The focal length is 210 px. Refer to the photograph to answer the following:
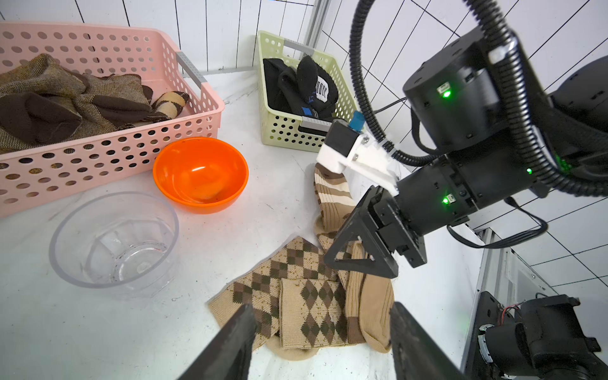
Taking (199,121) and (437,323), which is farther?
(437,323)

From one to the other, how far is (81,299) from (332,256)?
10.05 inches

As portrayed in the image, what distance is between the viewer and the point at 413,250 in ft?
0.60

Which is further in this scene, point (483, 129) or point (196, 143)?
point (196, 143)

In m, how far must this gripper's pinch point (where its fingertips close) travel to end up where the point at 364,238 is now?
0.11

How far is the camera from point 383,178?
20.7 cm

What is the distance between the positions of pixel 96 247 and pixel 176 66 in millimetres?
300

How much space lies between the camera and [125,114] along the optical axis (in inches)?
10.86

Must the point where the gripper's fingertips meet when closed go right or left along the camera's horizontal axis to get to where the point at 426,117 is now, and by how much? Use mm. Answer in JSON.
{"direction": "right", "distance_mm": 76}

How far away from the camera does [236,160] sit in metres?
0.32

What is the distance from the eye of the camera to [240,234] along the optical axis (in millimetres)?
308

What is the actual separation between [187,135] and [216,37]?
30.7 cm

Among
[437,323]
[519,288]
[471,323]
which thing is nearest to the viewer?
[437,323]

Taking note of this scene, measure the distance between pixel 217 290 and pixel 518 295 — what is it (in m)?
0.60

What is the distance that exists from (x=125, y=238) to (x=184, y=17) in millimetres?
410

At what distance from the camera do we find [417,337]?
7.1 cm

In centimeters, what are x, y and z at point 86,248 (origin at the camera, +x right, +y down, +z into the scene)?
(-20.3, 4.8, 18.9)

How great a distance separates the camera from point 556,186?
131mm

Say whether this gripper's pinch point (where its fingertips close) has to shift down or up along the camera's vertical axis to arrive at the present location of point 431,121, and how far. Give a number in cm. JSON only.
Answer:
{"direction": "up", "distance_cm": 9.5}

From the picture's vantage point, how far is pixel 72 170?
0.24 metres

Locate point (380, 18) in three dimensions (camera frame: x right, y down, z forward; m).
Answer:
(0.168, -0.408, 0.540)

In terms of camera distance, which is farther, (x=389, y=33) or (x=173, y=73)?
(x=389, y=33)

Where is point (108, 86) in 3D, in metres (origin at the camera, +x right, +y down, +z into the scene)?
(-0.286, -0.135, 0.296)

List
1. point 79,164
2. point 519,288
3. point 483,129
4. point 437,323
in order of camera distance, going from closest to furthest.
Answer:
1. point 483,129
2. point 79,164
3. point 437,323
4. point 519,288

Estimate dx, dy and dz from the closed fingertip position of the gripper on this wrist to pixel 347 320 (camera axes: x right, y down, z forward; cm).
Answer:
(4.5, 11.7, 19.7)

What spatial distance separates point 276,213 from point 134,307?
0.646 ft

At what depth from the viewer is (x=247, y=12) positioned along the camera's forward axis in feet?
1.61
